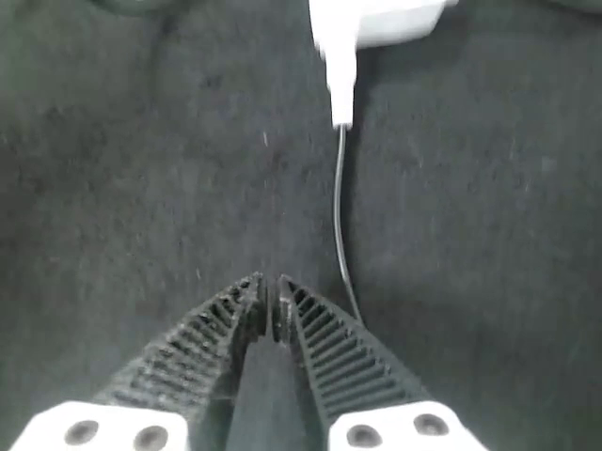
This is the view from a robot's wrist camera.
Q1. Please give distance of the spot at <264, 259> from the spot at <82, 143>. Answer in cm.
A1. 8.3 cm

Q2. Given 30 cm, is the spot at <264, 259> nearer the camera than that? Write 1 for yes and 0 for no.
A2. 1

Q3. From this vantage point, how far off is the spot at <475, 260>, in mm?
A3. 142 mm

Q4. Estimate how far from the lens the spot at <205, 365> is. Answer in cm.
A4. 9.0 cm

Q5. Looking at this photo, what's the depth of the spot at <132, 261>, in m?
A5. 0.151 m

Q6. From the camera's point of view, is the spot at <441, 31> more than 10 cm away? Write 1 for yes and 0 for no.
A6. 1

